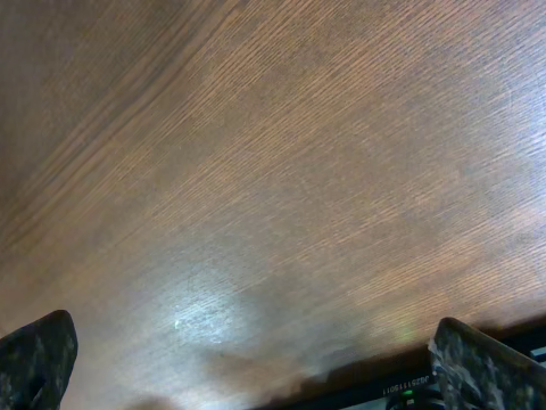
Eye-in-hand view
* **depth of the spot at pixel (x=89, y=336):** 452 mm
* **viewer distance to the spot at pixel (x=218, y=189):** 310 mm
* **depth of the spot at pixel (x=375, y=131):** 258 mm
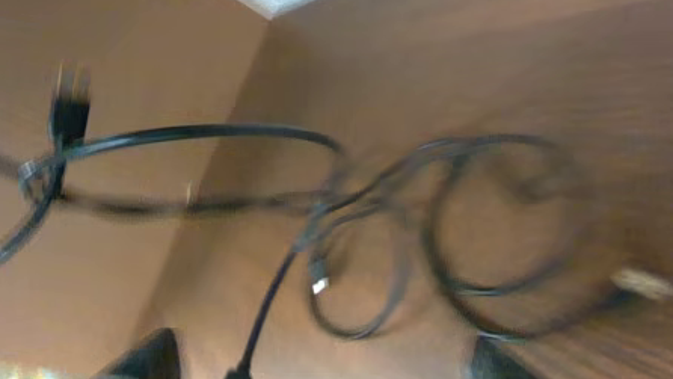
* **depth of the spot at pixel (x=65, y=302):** 895 mm
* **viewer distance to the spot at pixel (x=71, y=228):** 885 mm
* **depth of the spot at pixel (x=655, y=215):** 299 mm
